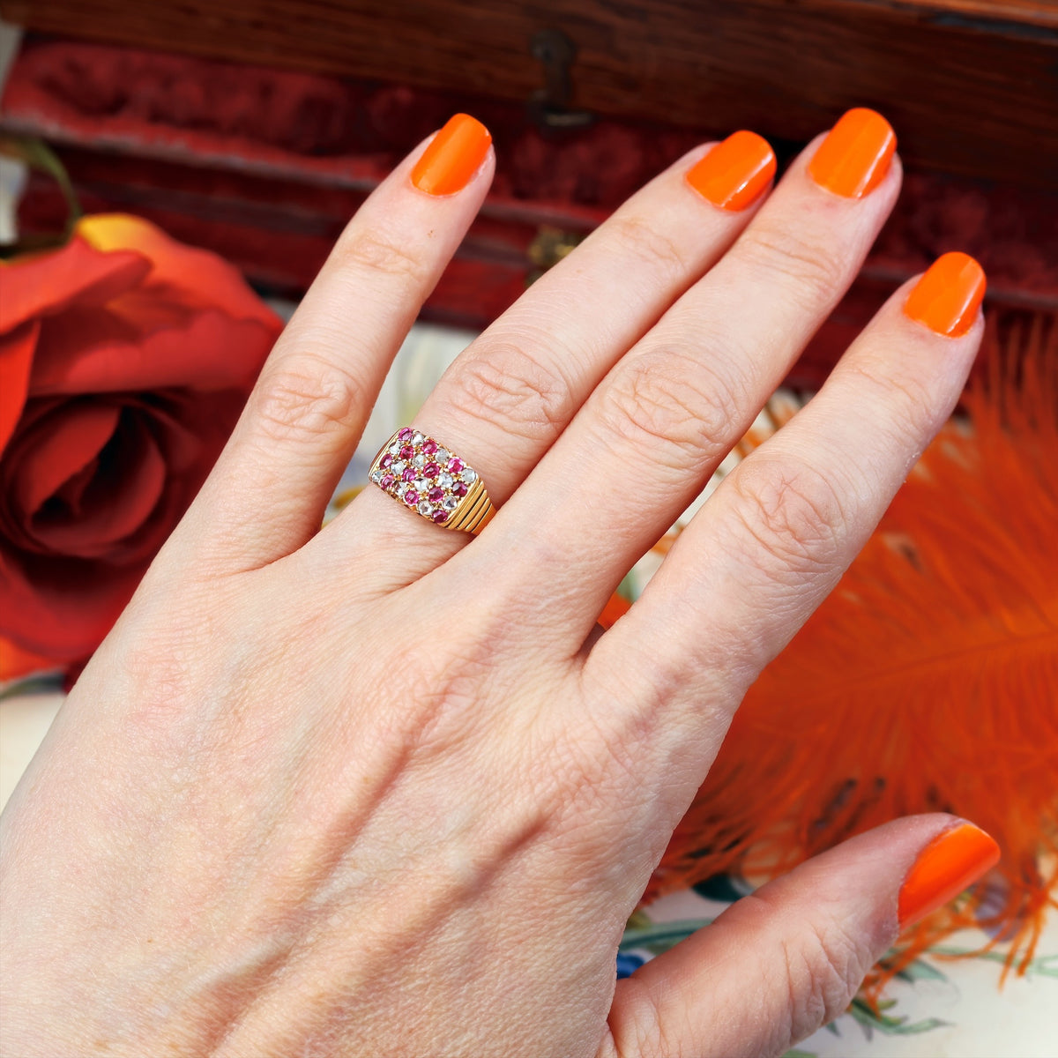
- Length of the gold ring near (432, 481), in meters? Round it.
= 0.02
